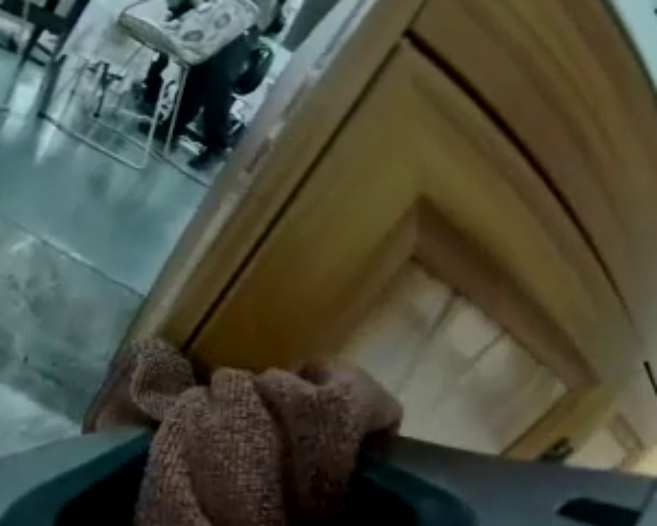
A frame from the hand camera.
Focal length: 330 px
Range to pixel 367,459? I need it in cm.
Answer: around 7.6 cm
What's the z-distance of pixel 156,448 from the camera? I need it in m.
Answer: around 0.073 m
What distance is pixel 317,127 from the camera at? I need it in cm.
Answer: around 9.6 cm
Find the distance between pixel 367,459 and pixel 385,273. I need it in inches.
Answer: around 2.5 in
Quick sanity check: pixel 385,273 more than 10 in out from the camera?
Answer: no
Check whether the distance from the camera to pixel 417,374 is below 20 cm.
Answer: yes
